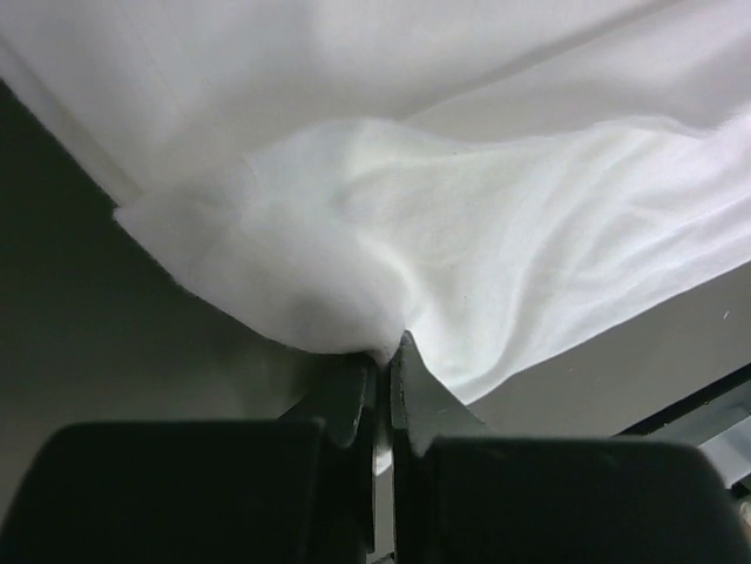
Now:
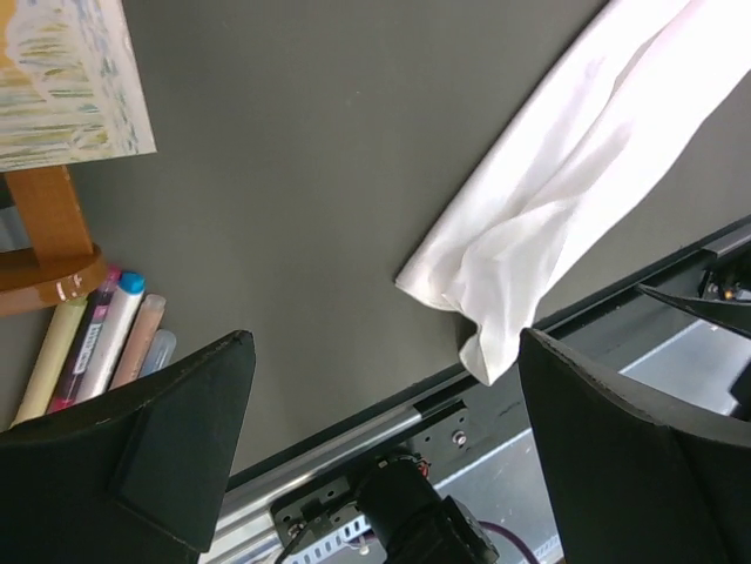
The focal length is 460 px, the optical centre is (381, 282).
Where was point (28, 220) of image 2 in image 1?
out of view
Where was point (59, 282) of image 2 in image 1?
out of view
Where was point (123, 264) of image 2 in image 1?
out of view
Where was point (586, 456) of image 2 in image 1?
on the gripper
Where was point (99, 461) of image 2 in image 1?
on the gripper
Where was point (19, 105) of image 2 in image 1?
out of view
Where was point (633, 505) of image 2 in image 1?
on the gripper
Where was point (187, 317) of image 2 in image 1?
out of view
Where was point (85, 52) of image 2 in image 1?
out of view
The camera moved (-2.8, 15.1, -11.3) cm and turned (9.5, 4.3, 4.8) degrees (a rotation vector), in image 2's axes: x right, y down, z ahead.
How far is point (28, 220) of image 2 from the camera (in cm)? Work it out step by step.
Same point in image 1: out of view, so can't triangulate
Depth: about 19.2 cm
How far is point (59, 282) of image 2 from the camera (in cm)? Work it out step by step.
Same point in image 1: out of view, so can't triangulate
Depth: about 19.3 cm
